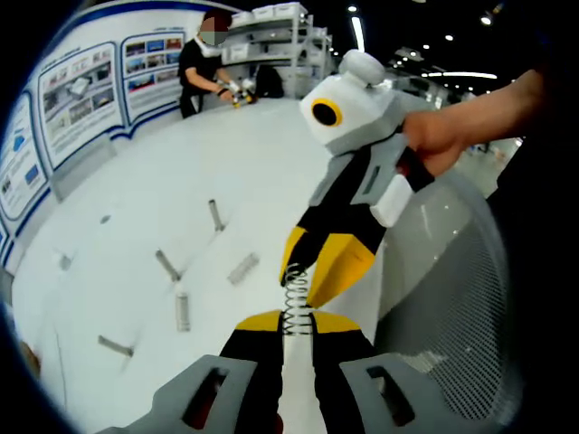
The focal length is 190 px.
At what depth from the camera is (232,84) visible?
107.6 centimetres

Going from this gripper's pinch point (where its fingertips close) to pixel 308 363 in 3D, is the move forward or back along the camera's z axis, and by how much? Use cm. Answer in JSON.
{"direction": "forward", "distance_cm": 4.9}

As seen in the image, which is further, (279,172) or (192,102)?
(192,102)

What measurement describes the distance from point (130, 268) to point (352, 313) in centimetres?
34.4

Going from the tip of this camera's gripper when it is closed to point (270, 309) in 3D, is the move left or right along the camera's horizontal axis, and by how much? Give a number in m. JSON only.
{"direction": "left", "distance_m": 0.030}

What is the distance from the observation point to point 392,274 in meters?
0.26

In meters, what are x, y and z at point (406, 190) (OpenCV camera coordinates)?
(0.073, -0.020, 0.108)

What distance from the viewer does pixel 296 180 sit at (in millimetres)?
420

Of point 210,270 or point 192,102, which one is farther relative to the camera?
point 192,102

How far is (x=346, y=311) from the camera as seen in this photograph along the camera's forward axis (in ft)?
0.69

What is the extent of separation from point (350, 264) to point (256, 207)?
0.26m

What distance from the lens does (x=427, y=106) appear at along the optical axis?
2.568 feet

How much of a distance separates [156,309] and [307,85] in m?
2.95

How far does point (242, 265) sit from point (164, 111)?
8.204 feet

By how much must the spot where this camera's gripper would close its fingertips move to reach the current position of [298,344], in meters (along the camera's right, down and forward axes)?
(0.003, 0.078, 0.065)

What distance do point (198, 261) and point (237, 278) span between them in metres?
0.07

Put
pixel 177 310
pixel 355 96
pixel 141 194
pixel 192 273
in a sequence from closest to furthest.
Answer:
pixel 355 96 < pixel 177 310 < pixel 192 273 < pixel 141 194

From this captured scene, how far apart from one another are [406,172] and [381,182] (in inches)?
1.06

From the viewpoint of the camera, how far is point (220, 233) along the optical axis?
29.7 cm

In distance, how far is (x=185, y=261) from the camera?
0.826ft

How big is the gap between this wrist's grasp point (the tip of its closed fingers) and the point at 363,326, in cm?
13.2

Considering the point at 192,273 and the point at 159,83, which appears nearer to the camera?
the point at 192,273

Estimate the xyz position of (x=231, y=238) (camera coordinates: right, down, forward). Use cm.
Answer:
(-9.7, 2.6, 29.0)

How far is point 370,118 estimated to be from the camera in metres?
0.11

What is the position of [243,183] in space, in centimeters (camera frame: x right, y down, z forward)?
(-10.7, -8.2, 40.3)

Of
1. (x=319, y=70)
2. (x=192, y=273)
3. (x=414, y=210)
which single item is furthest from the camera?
(x=319, y=70)

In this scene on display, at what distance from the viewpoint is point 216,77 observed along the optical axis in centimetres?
109.2
